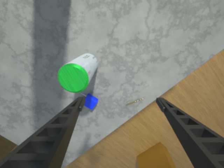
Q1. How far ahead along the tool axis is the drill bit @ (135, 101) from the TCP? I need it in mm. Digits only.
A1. 206

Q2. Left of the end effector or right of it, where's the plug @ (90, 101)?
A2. left

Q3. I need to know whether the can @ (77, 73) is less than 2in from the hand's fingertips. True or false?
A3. False

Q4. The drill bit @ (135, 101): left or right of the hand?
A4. right

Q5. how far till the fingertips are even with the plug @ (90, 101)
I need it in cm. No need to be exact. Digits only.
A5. 19

